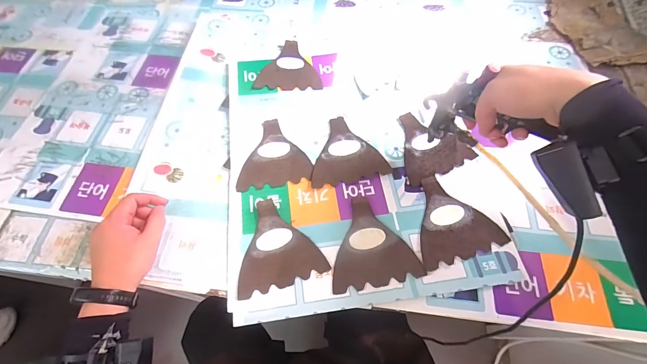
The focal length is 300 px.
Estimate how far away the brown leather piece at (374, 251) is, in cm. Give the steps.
Edges: (360, 196), (360, 291)
True span: about 13.1 cm
Span in pixels = 291 - 196 = 95 px
Depth = focal length * true span / span in pixels = 300 * 13.1 / 95 = 41.4 cm
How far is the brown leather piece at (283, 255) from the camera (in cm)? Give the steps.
Edges: (266, 199), (266, 293)
True span: about 13.1 cm
Span in pixels = 293 - 199 = 94 px
Depth = focal length * true span / span in pixels = 300 * 13.1 / 94 = 41.8 cm
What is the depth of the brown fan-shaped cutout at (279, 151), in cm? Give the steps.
Edges: (241, 168), (313, 168)
True span: about 11.5 cm
Span in pixels = 313 - 241 = 72 px
Depth = focal length * true span / span in pixels = 300 * 11.5 / 72 = 47.9 cm
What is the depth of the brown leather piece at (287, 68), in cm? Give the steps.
Edges: (252, 85), (323, 85)
True span: about 13.2 cm
Span in pixels = 323 - 252 = 71 px
Depth = focal length * true span / span in pixels = 300 * 13.2 / 71 = 55.8 cm
